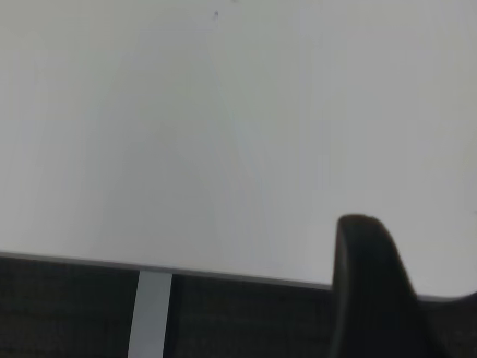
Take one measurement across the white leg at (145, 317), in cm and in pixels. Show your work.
Actual size ≈ 6.0 cm
Edge pixels: (133, 316), (166, 320)
Size in pixels = √((166 − 133)² + (320 − 316)²) = 33 px
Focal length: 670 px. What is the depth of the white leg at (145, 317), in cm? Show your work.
Depth = focal length × actual size / size in pixels = 670 × 6.0 / 33 = 121.8 cm
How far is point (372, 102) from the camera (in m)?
0.519
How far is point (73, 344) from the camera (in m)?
1.226
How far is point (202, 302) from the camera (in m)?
1.251
